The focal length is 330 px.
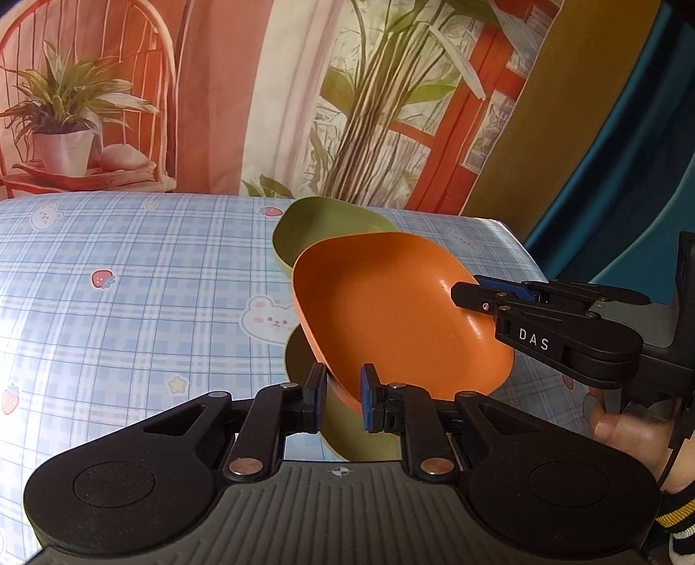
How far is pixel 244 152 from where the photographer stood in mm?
426

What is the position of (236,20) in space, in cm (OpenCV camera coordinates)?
(-12.3, -32.0, 27.2)

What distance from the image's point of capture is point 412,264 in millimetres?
230

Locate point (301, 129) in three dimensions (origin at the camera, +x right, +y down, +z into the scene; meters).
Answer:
(-0.052, -0.221, 0.410)

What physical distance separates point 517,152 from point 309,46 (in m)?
0.37

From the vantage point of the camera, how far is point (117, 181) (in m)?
0.41

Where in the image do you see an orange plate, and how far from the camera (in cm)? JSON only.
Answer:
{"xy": [391, 313], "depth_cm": 20.9}

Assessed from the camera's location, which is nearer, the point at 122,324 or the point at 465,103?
the point at 122,324

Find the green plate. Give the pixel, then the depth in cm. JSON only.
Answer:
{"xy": [322, 226], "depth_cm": 36.8}

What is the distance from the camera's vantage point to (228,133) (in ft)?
1.31

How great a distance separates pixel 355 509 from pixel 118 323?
0.26 m

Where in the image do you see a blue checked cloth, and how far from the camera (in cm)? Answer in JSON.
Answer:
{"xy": [130, 283], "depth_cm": 25.5}

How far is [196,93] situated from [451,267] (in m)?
0.38

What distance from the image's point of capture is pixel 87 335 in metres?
0.21

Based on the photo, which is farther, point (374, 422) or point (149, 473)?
point (374, 422)

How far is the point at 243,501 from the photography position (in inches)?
1.89

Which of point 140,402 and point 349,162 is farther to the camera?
point 349,162

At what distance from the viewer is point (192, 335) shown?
24.2cm

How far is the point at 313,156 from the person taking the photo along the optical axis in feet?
1.46

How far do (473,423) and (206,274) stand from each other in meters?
0.27
